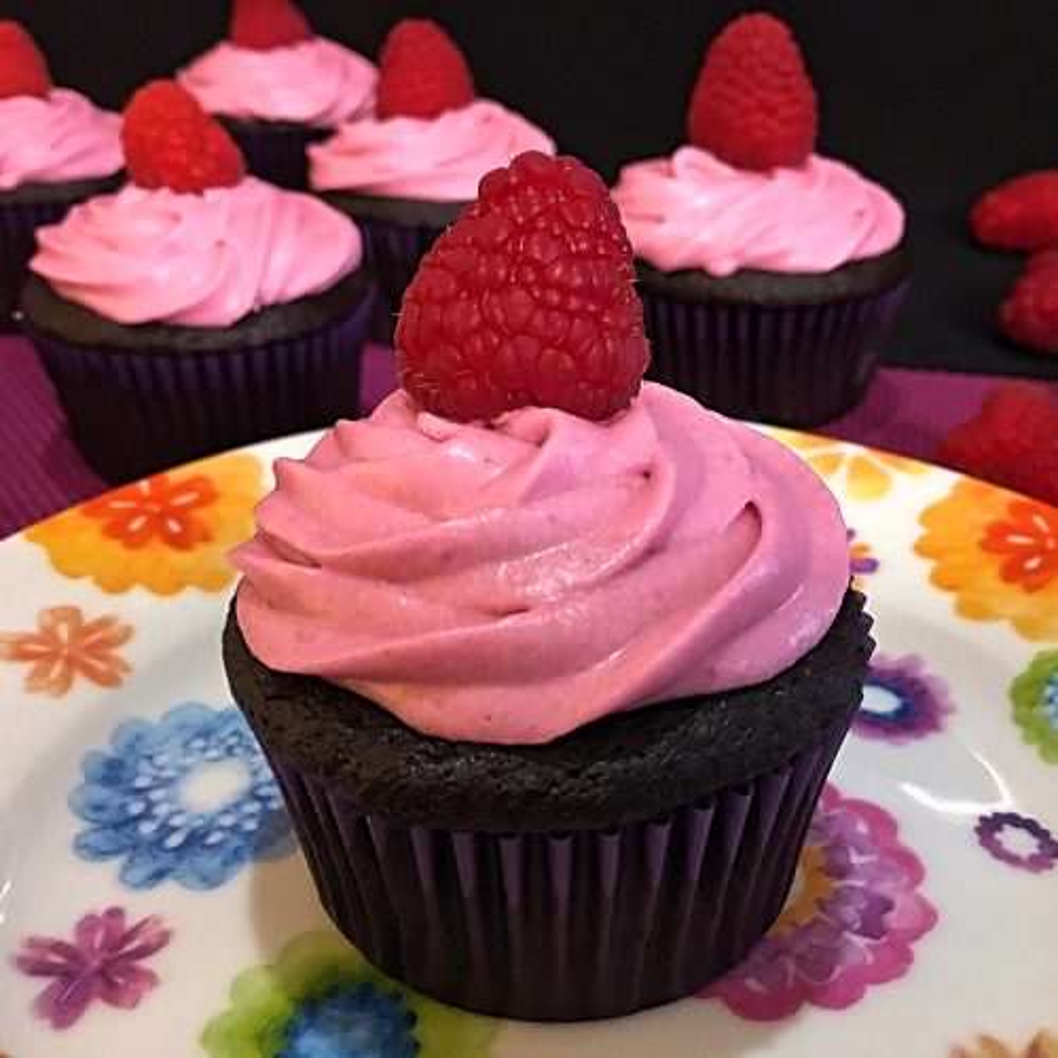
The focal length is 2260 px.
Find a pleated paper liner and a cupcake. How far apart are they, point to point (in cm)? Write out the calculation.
Pleated paper liner: pixel (561, 896), depth ≈ 24.4 cm
Cupcake: pixel (549, 635), depth ≈ 22.9 cm
Gap in the image plane ≈ 2.9 cm
Depth gap = 24.4 - 22.9 = 1.5 cm
Distance = √(gap in the image plane² + depth gap²) = √(2.9² + 1.5²) = 3.3 cm
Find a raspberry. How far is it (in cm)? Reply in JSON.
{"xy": [525, 301], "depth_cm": 23.8}
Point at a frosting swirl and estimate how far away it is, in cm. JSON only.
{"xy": [542, 566], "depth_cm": 23.4}
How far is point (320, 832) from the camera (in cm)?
25.3
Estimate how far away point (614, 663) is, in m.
0.231
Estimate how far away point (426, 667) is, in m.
0.231
